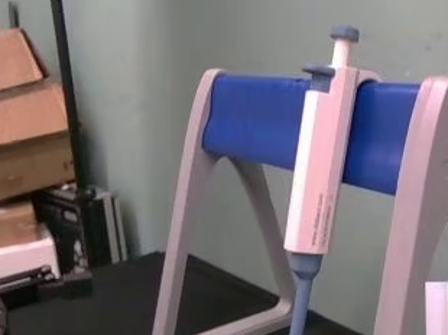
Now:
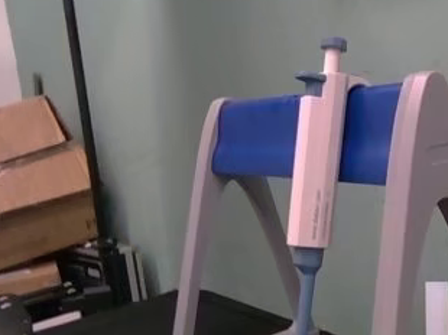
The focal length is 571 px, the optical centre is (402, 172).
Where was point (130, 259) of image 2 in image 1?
[109, 205]
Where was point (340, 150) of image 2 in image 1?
[346, 150]
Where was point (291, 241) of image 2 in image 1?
[288, 245]
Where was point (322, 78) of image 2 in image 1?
[331, 72]
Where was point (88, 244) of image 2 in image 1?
[65, 187]
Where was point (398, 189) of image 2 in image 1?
[409, 204]
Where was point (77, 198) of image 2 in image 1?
[54, 139]
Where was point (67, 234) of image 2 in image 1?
[43, 175]
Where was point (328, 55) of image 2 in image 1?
[338, 46]
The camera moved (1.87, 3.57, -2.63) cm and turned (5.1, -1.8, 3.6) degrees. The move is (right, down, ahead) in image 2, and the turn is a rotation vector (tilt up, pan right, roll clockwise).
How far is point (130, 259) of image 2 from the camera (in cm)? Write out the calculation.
In image 1: (109, 205)
Lens distortion: small
Without the rotation = (109, 205) rotated by (-5.1, 1.8, -3.6) degrees = (133, 273)
Disparity in y = 273 - 259 = 14 px
Pixels from centre = 273 - 172 = 101 px
Depth = (focal length * move down - pixels from centre * move ahead) / disparity = (571 * 3.57 - 101 * (-2.63)) / 14 = (2038.47 - (-265.63)) / 14 = 2304.1 / 14 = 164.6 cm
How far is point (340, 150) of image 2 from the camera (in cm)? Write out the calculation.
In image 1: (346, 150)
Lens distortion: small
Without the rotation = (346, 150) rotated by (-5.1, 1.8, -3.6) degrees = (364, 204)
Disparity in y = 204 - 150 = 54 px
Pixels from centre = 204 - 172 = 32 px
Depth = (focal length * move down - pixels from centre * move ahead) / disparity = (571 * 3.57 - 32 * (-2.63)) / 54 = (2038.47 - (-84.16)) / 54 = 2122.63 / 54 = 39.3 cm
